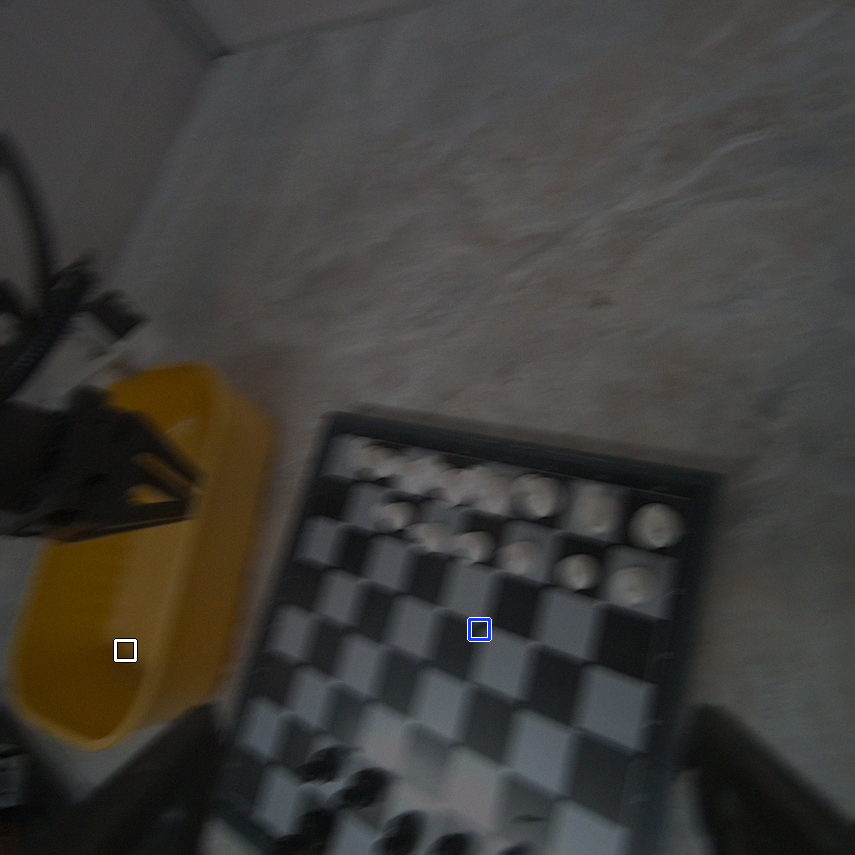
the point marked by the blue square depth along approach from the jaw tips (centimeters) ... 13.0
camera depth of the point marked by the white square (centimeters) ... 39.0
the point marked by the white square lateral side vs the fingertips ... left
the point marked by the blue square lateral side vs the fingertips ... right
